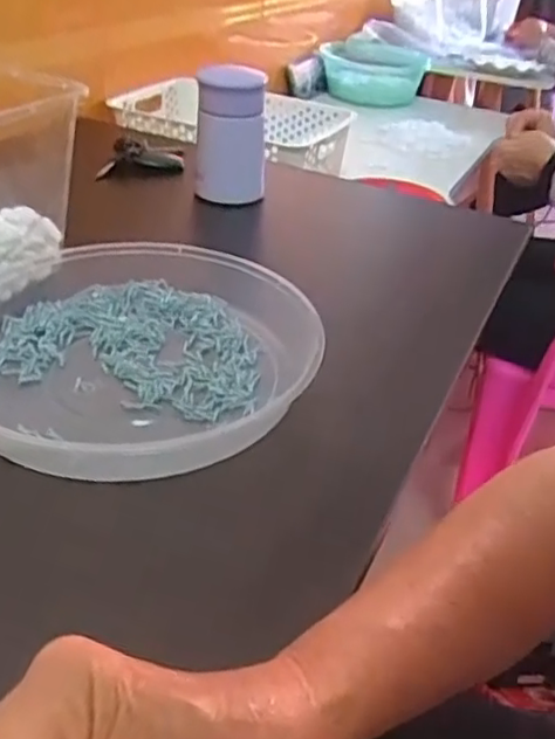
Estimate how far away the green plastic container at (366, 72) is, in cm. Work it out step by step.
Endpoints: (319, 55), (427, 68)
True size ≈ 25.5 cm
Apparent size = √((427 − 319)² + (68 − 55)²) = 109 px
Focal length ≈ 740 px
Distance = focal length × true size / apparent size = 740 × 25.5 / 109 = 173.1 cm
